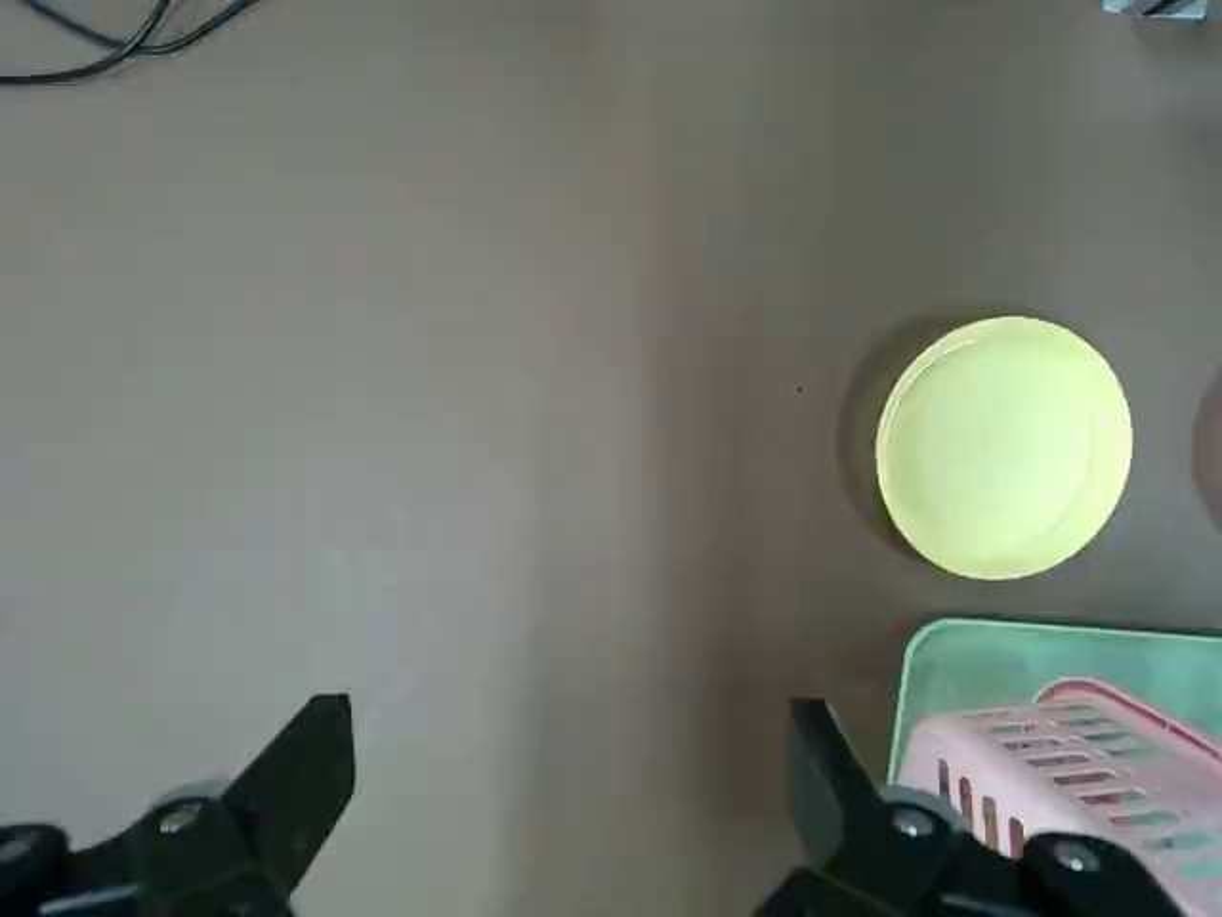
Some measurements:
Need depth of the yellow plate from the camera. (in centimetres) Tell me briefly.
Estimated at 53.2 centimetres.
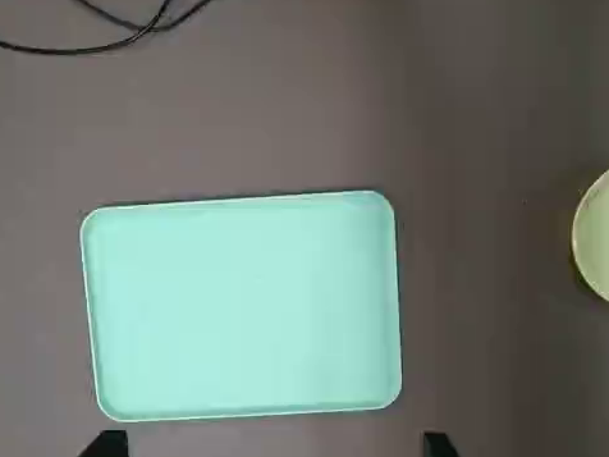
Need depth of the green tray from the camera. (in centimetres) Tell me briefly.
Estimated at 61.7 centimetres.
